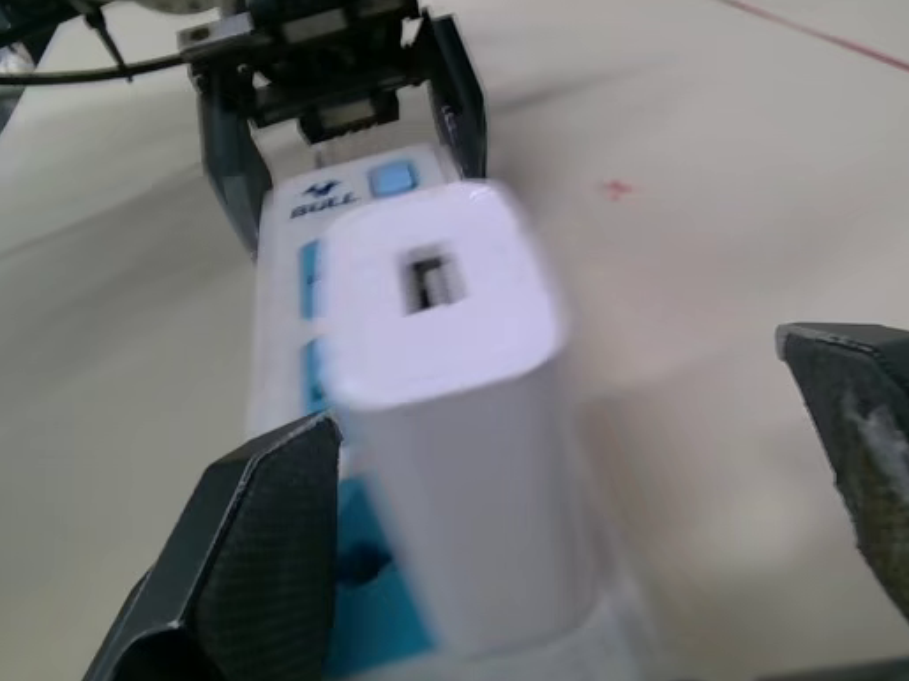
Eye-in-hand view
Input: camera to the white cube charger @ <445, 320> distance pls
A: 2.0 inches
B: 3.1 inches
Output: B
Input: Tell me how long the white cube charger @ <445, 320> is, end to end.
A: 9.8 inches
B: 4.9 inches
C: 2.5 inches
Output: C
Input: how wide is the white cube charger @ <445, 320>, more than 0.5 inches?
A: Yes
B: No
Output: A
